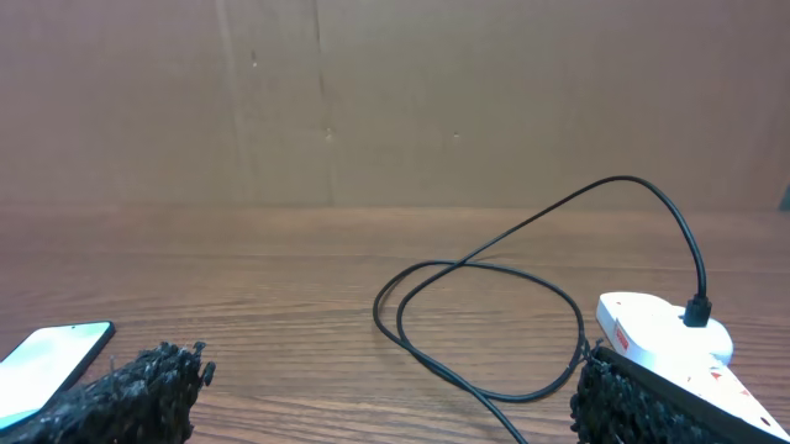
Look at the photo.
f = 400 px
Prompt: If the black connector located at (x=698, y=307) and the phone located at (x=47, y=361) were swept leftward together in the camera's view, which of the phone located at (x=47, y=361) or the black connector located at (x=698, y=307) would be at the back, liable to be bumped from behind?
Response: the black connector

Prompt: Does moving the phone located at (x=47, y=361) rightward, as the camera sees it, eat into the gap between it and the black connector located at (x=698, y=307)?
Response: yes

